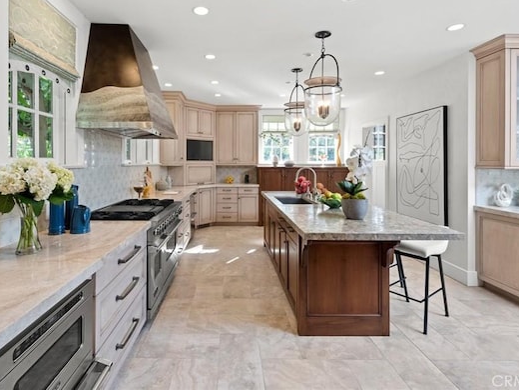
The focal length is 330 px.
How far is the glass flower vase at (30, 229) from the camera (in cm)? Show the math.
Endpoints: (28, 204), (28, 254)
Physical span ≈ 25.0 cm
Apparent span = 254 - 204 = 50 px
Depth = focal length × physical span / apparent span = 330 × 25.0 / 50 = 165.0 cm
